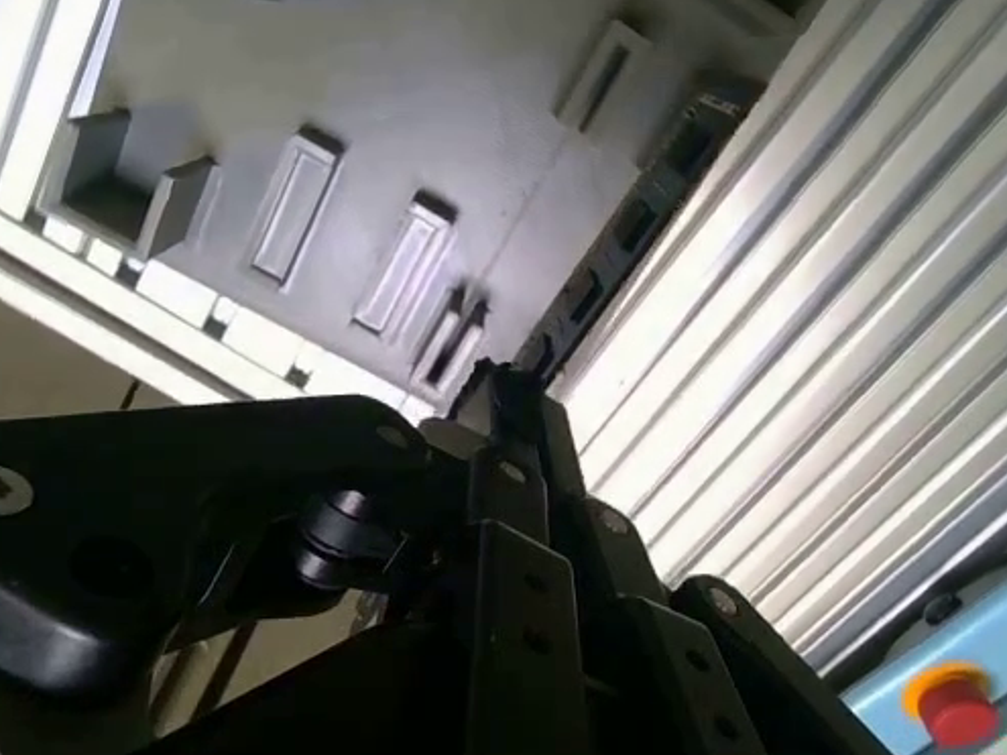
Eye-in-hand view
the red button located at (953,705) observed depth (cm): 33.9
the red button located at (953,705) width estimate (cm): 2.9
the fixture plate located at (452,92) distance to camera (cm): 28.2
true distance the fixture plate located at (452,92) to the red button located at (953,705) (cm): 32.0
